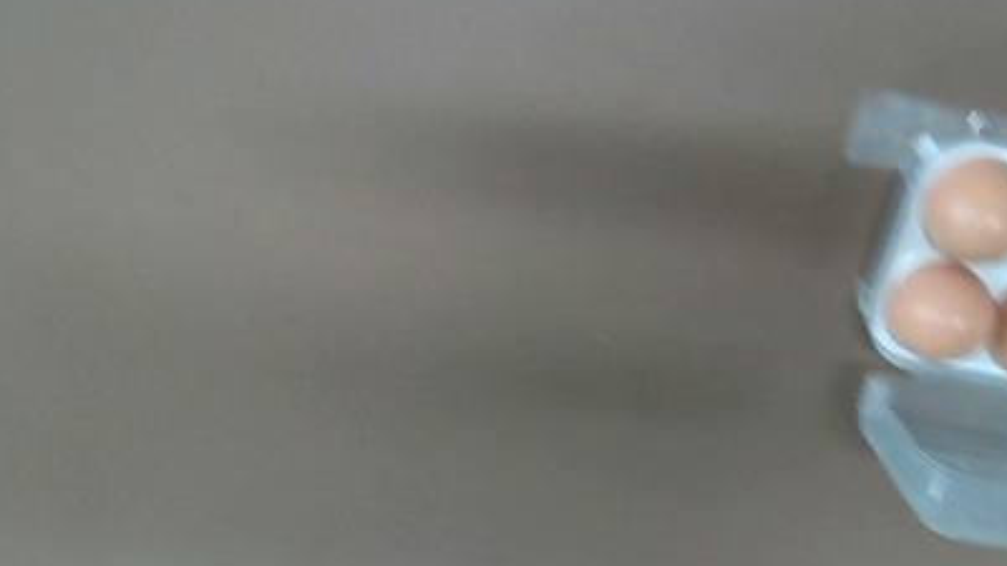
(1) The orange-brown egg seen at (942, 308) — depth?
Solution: 39.6 centimetres.
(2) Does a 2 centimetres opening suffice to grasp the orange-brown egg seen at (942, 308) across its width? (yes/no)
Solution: No.
